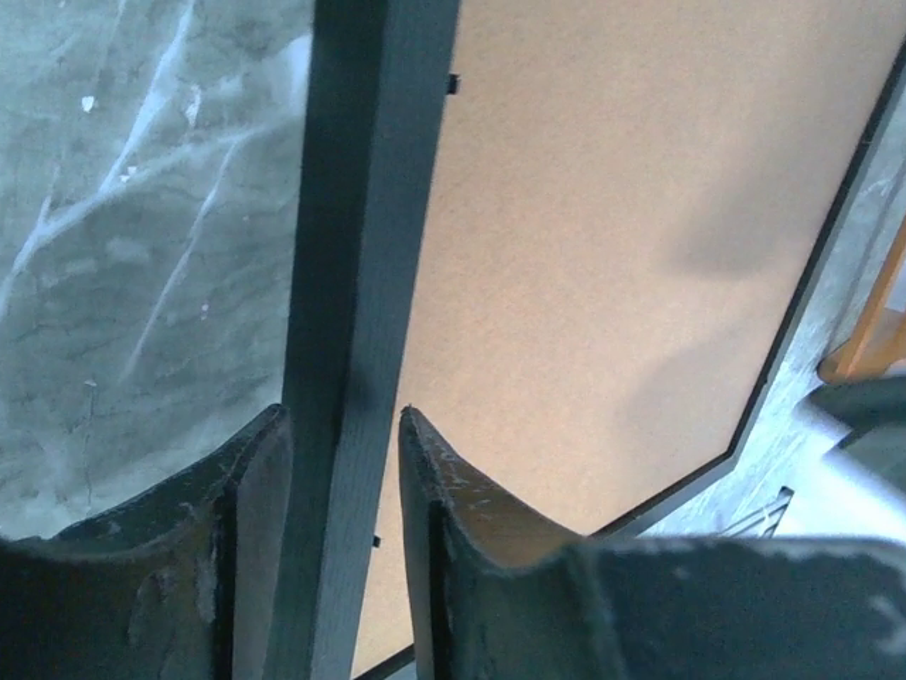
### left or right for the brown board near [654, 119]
right

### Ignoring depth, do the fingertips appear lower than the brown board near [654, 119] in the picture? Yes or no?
yes

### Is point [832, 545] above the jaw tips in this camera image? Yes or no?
no

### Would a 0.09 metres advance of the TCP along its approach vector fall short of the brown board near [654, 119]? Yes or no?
yes

